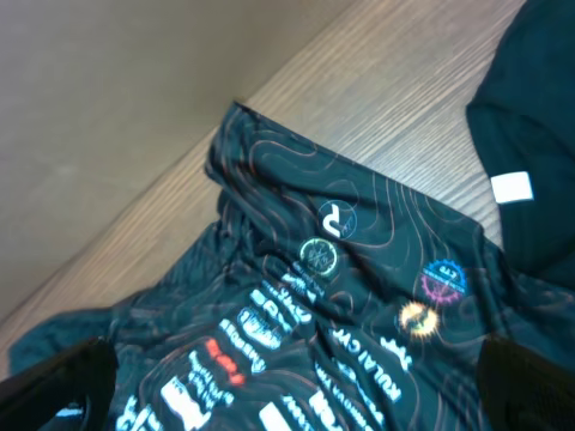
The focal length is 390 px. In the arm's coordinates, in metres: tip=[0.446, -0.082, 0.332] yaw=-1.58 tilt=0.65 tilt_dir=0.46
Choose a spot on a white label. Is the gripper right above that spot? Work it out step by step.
White label: pixel (510, 184)
Going straight down, the gripper lands at: (402, 290)
Error right in the image ≈ 0.108 m
Error up in the image ≈ 0.105 m
Image right, in the arm's axes = (cos(yaw), sin(yaw)) = (cos(-1.58), sin(-1.58)) = (-0.009, -1.000)
Image up, in the arm's axes = (-sin(yaw), cos(yaw)) = (1.000, -0.009)
Move = error right · image right + error up · image up = 0.108 · (-0.009, -1.000) + 0.105 · (1.000, -0.009) = (0.104, -0.109) m
Target = tip + move = (0.446, -0.082) + (0.104, -0.109) = (0.550, -0.191) m
Distance to move = √(0.104² + (-0.109)²) = 0.151 m
Lined up (within 0.02 m)? 0.151 ≥ 0.02, so no
